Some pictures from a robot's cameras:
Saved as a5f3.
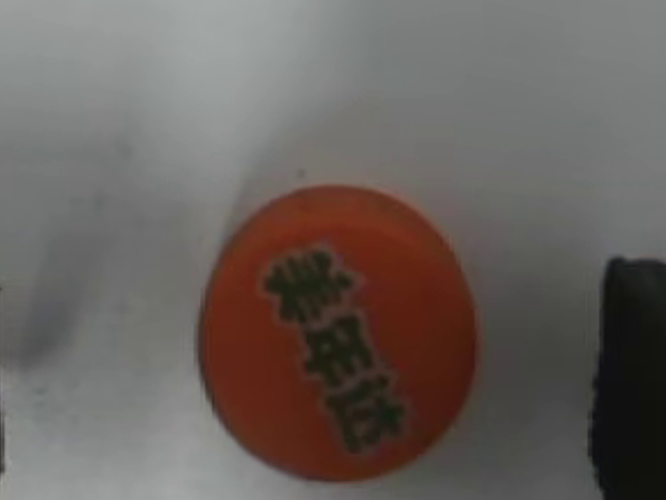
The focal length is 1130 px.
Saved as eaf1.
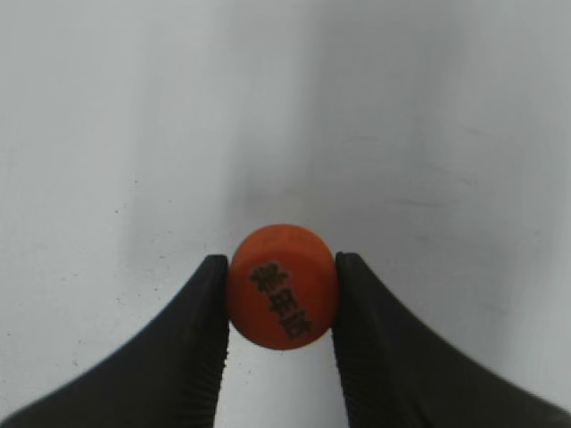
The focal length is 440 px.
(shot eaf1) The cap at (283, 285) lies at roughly 109 millimeters from the camera.
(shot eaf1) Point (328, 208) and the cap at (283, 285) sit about 47 millimeters from each other.
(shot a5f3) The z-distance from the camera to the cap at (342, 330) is 111 millimeters.
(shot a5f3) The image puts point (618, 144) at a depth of 122 millimeters.
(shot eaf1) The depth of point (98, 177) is 153 millimeters.
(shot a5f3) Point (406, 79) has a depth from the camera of 121 millimeters.
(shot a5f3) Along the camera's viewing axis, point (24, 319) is 129 millimeters out.
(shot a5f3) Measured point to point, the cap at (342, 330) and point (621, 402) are 28 millimeters apart.
